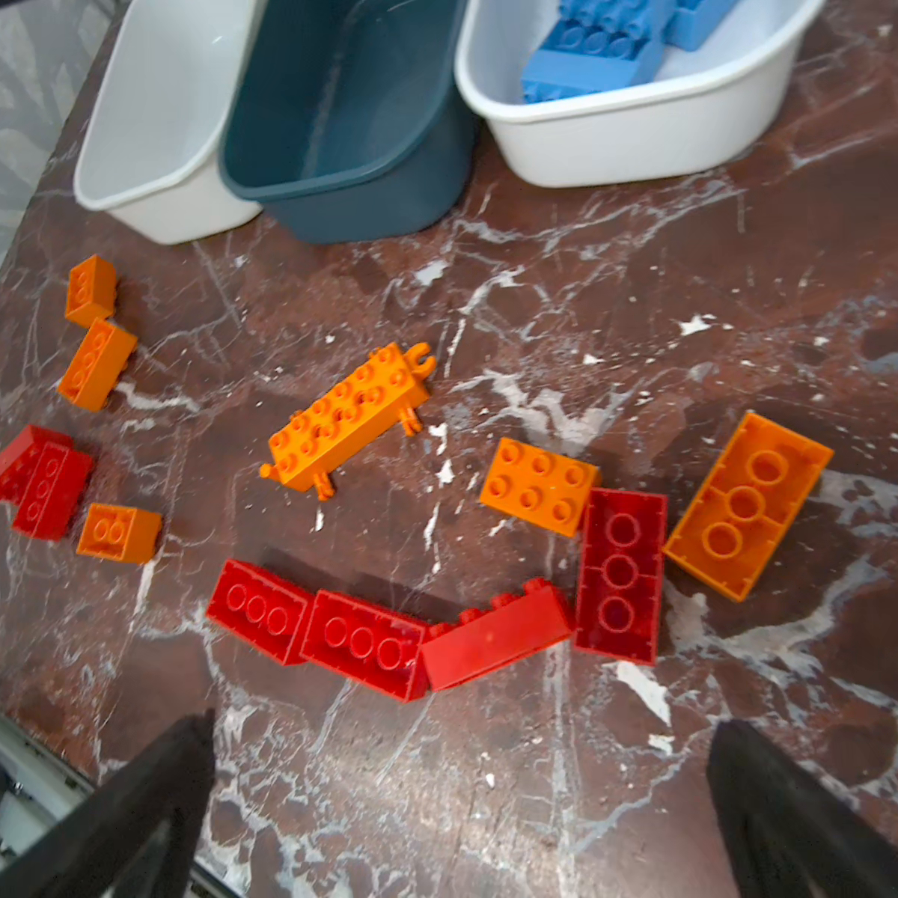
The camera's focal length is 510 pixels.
If we only count the gripper's forward direction, how far is the small orange brick at (105, 350) from the fingertips? Report lengths in m. Return JSON.
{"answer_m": 0.330}
Side of the shorter orange brick at (120, 531) with respect to the end effector: left or right? Return JSON.
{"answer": "left"}
I need to line up with the small orange brick at (105, 350). How far sideways? Report lengths in m. Return JSON. Positive means right.
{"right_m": -0.266}
Distance from the jaw tips to the shorter orange brick at (120, 531) along the approach axis? Report lengths in m. Return JSON.
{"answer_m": 0.221}
